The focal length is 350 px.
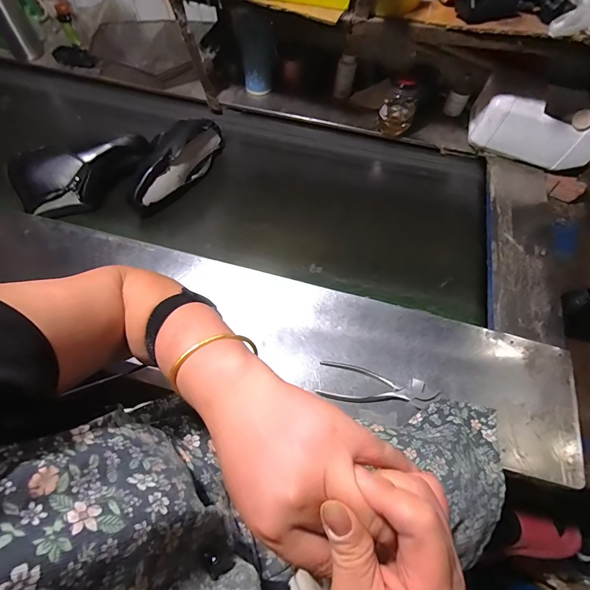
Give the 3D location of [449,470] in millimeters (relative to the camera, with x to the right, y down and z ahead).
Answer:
(181, 205, 407)

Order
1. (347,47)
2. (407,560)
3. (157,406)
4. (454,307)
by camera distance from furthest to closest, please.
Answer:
(347,47)
(454,307)
(157,406)
(407,560)

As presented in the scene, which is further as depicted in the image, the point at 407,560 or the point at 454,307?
the point at 454,307

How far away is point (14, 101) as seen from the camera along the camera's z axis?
3.077 feet

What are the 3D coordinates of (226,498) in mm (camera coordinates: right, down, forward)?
(-81, 239, 410)

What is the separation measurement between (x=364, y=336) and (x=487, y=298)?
25.7 cm

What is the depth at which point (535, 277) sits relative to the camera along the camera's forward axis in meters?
0.688

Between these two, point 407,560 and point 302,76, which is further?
point 302,76

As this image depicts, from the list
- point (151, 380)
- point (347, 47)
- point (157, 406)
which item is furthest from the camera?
point (347, 47)

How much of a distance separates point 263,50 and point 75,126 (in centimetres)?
58.4

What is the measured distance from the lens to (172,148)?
2.412ft

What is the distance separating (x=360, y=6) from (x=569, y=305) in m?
0.688

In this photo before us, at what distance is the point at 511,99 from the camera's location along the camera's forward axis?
75.7 centimetres

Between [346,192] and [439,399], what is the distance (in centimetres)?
47.8

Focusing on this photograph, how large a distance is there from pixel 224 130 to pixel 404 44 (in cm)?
48.5

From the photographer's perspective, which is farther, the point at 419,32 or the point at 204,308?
the point at 419,32

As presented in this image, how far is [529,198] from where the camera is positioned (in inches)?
33.12

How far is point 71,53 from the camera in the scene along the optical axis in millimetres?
947

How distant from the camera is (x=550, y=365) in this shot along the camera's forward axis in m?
0.591

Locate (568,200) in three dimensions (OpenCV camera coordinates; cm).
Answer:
(67.5, -23.2, 86.0)

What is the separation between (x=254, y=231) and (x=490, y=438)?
1.918ft

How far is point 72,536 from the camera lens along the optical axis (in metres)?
0.187

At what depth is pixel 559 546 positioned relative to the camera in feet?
2.210
